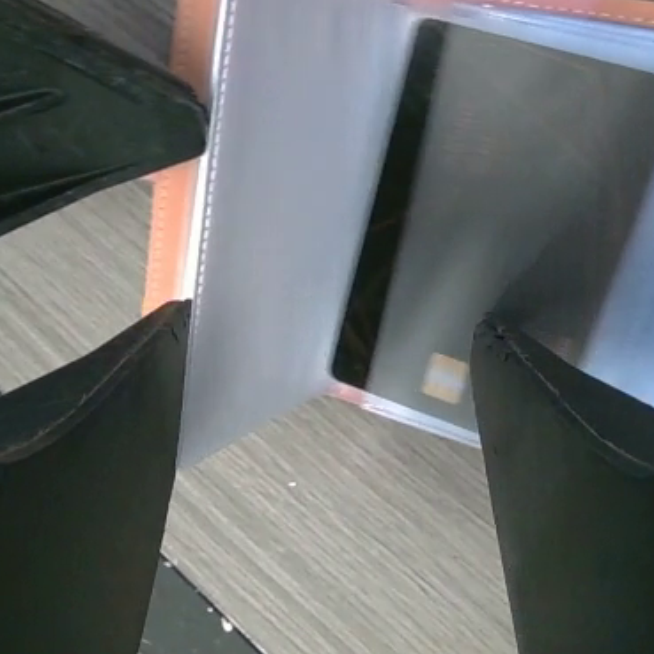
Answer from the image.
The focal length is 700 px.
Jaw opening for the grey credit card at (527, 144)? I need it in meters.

Approx. 0.055 m

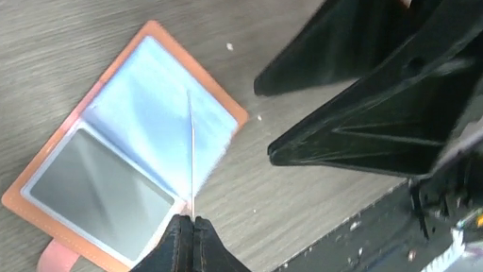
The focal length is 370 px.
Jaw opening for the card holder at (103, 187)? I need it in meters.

Approx. 0.101 m

